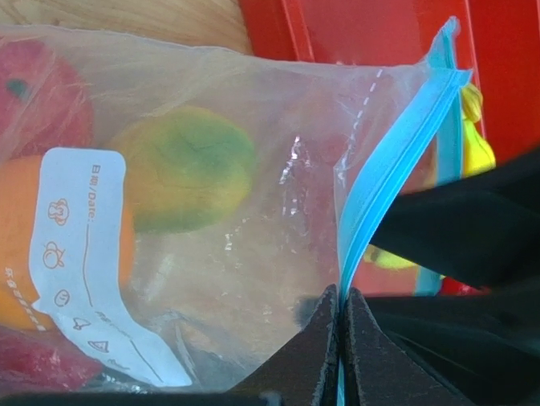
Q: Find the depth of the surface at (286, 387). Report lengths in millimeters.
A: 78 mm
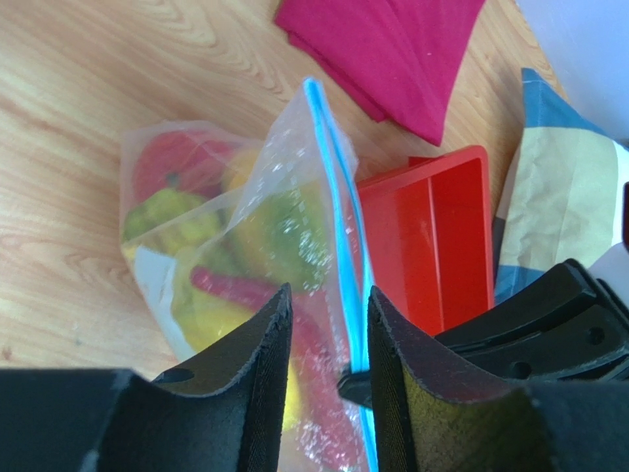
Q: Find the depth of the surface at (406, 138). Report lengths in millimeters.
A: 508 mm
